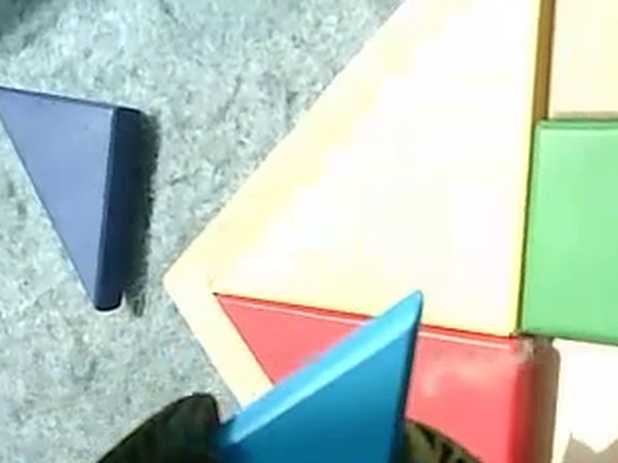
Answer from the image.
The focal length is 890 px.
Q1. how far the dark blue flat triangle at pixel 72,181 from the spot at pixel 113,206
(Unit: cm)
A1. 1.3 centimetres

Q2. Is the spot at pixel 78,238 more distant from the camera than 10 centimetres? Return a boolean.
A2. True

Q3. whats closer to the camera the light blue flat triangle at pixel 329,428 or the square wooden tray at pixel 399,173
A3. The light blue flat triangle

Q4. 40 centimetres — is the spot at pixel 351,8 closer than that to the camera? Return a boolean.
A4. True

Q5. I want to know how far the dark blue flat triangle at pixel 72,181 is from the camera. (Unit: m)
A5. 0.211 metres

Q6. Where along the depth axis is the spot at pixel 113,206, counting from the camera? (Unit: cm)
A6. 20.7 centimetres

